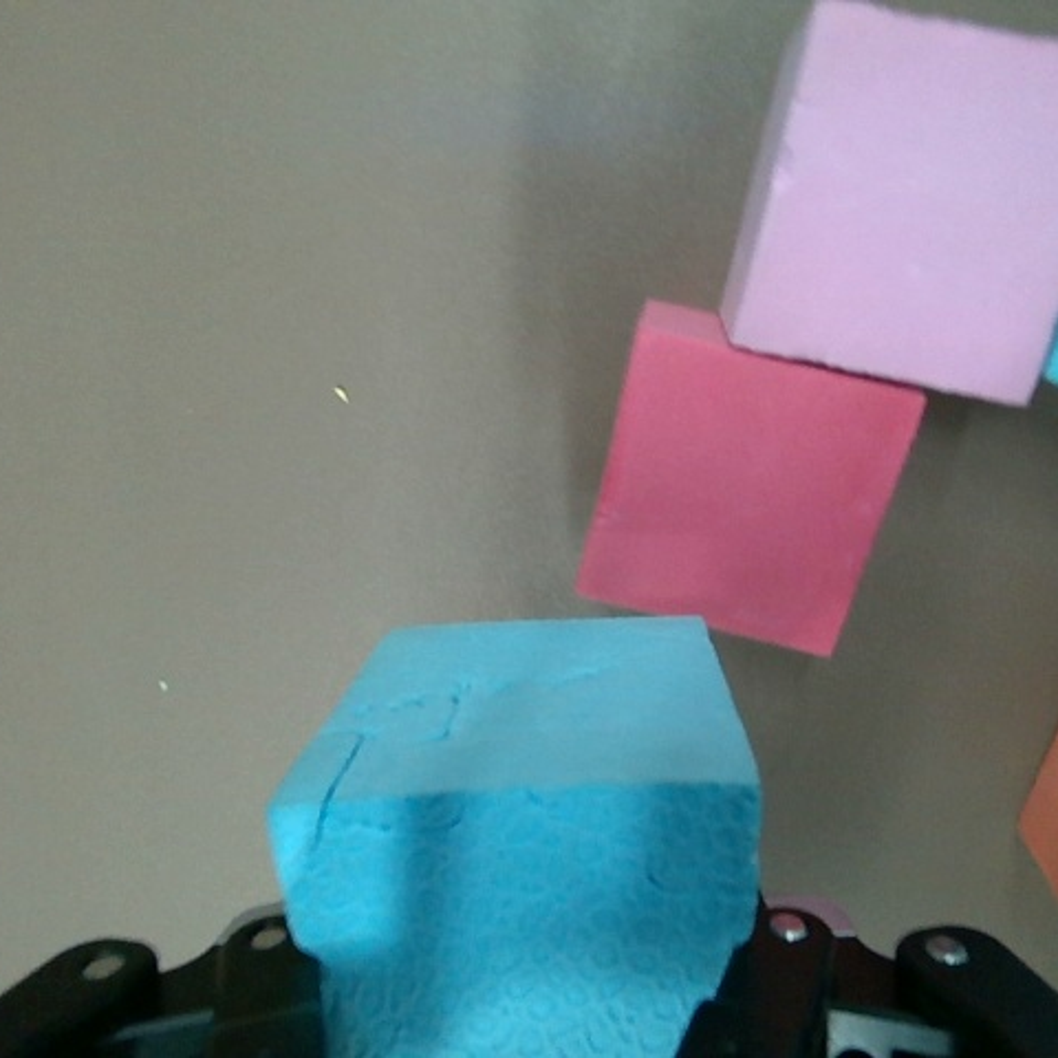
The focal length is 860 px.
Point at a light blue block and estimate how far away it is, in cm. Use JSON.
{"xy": [516, 825], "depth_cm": 10.2}
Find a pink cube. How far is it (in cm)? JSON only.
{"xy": [750, 463], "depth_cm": 17.4}
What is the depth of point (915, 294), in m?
0.160
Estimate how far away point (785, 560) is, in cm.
18.1
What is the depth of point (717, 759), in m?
0.107
